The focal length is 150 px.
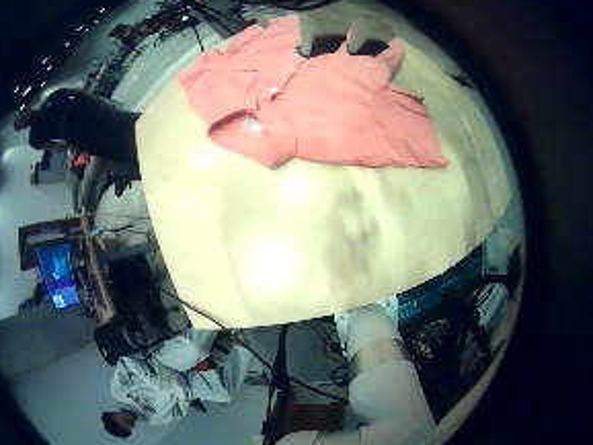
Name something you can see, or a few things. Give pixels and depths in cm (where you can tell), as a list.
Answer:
- whole shirt (310, 101)
- tabletop (331, 220): 25.4 cm

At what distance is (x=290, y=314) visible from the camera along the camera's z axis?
0.265 metres

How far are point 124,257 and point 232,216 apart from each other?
3.589 ft

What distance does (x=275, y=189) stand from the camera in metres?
0.263

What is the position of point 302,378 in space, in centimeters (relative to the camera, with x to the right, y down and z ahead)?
(7.5, 60.2, 42.9)

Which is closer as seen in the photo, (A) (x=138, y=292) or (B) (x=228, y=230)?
(B) (x=228, y=230)

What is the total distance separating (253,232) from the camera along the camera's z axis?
27.0 cm

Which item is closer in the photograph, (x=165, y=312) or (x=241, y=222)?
(x=241, y=222)

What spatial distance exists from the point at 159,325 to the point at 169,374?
1.215 m

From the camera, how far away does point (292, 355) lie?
1.417 ft

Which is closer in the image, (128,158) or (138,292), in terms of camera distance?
(128,158)

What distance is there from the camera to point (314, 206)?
0.842 ft

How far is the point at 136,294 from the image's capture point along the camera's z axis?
1.032 meters

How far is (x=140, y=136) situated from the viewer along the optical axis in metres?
0.309

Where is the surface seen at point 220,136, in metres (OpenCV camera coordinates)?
(-0.140, -0.182, 0.268)

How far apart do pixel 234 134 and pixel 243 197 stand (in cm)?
13.1

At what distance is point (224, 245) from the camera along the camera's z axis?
278 millimetres
